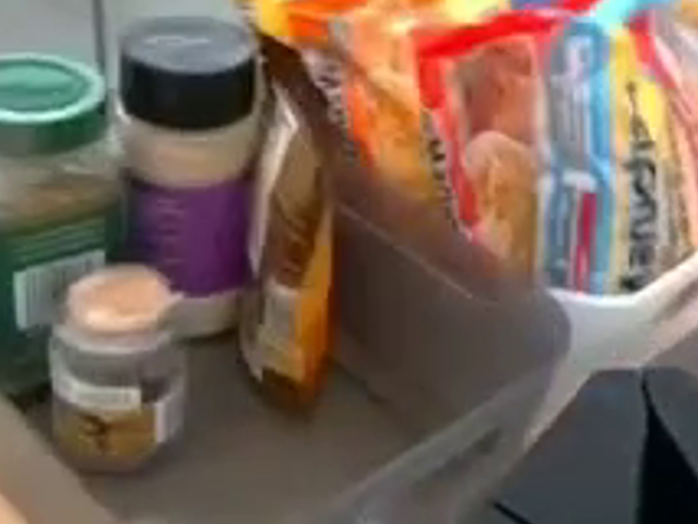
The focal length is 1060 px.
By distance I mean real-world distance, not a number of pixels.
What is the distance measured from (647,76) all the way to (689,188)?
0.144ft

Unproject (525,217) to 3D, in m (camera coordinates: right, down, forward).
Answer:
(0.062, -0.015, 0.364)

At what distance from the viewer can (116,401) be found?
347mm

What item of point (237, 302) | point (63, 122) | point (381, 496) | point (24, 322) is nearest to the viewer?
point (381, 496)

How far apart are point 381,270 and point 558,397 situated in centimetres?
8.5

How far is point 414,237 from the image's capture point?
0.37 meters

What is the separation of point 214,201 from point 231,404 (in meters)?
0.07

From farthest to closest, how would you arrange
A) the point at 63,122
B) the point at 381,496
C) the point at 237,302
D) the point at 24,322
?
the point at 237,302 > the point at 24,322 > the point at 63,122 > the point at 381,496

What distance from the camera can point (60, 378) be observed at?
35.1cm

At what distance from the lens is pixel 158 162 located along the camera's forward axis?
0.37m

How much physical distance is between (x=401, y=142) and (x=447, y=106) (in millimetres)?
47

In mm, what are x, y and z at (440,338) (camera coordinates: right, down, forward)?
(33, 27, 374)

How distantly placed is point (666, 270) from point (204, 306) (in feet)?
0.56

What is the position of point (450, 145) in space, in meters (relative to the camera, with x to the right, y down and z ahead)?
(0.036, -0.040, 0.366)

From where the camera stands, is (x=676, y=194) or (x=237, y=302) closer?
(x=676, y=194)

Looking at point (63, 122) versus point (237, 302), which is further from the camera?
point (237, 302)

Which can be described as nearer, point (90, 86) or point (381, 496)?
point (381, 496)

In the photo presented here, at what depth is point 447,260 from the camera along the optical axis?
36.5 cm

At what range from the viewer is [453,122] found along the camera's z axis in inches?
14.44

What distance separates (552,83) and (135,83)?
0.444 ft

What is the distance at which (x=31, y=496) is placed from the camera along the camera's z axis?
1.074ft

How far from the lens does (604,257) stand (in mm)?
343

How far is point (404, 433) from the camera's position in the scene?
392 mm
